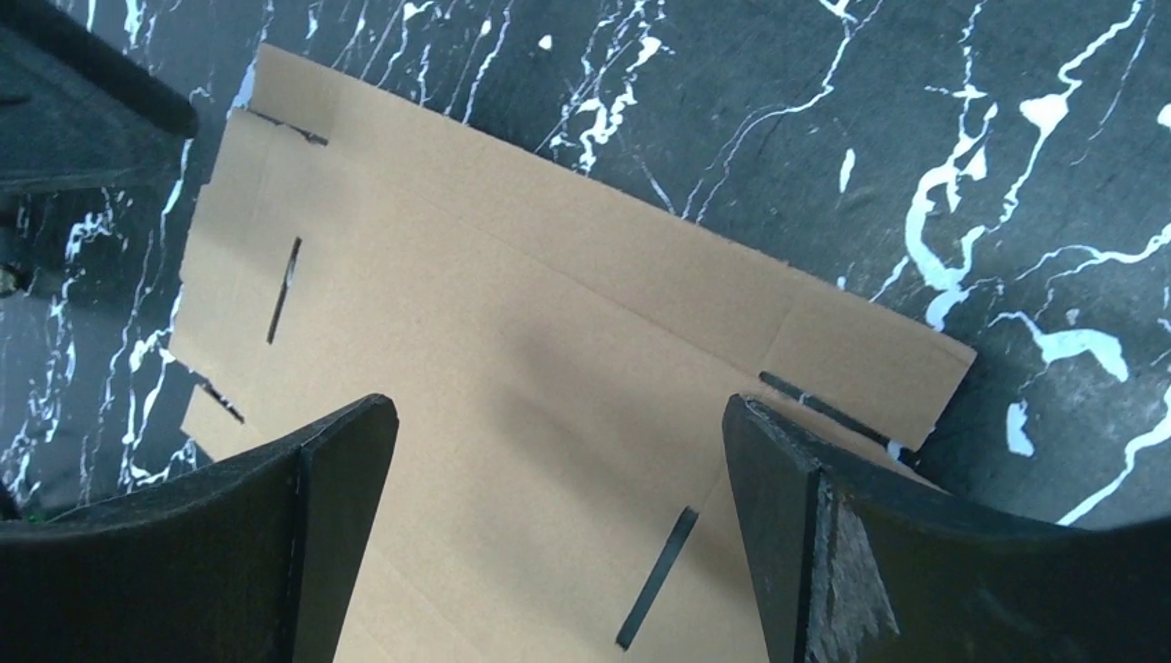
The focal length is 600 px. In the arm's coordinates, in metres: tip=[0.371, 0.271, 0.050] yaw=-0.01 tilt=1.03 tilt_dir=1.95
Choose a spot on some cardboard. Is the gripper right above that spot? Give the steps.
Cardboard: at (558, 323)
Going straight down, the gripper lands at: (614, 401)
Error right in the picture ≈ -0.019 m
Error up in the picture ≈ 0.024 m
Picture right, in the arm's axes = (cos(yaw), sin(yaw)) = (cos(-0.01), sin(-0.01)) = (1.000, -0.010)
Picture up, in the arm's axes = (-sin(yaw), cos(yaw)) = (0.010, 1.000)
Move = error right × picture right + error up × picture up = -0.019 × (1.000, -0.010) + 0.024 × (0.010, 1.000) = (-0.019, 0.024) m
New position = tip + move = (0.371, 0.271) + (-0.019, 0.024) = (0.352, 0.295) m
Length of the move = √((-0.019)² + 0.024²) = 0.031 m
Lined up (within 0.02 m)? 0.031 ≥ 0.02, so no
